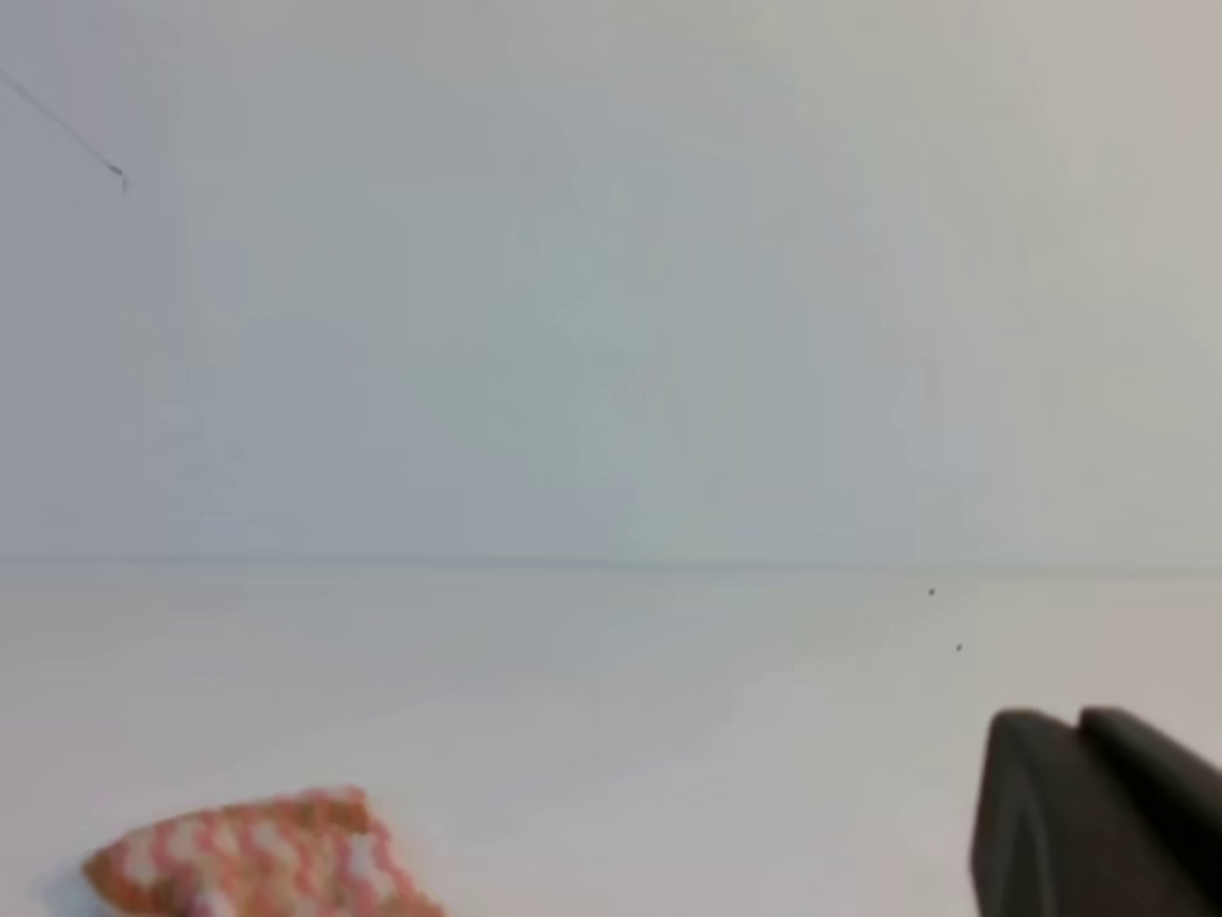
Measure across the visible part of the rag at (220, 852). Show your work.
Physical span ≈ 9.9 cm
Edges: (94, 852), (396, 852)
Span in pixels = 396 - 94 = 302 px
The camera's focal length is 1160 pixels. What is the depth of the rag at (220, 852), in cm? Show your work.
Distance = focal length · physical span / span in pixels = 1160 · 9.9 / 302 = 38.0 cm
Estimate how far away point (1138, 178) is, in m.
0.637
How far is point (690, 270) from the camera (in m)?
0.621
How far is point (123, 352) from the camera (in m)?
0.601
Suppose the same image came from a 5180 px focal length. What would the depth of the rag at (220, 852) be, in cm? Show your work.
Distance = focal length · physical span / span in pixels = 5180 · 9.9 / 302 = 169.8 cm
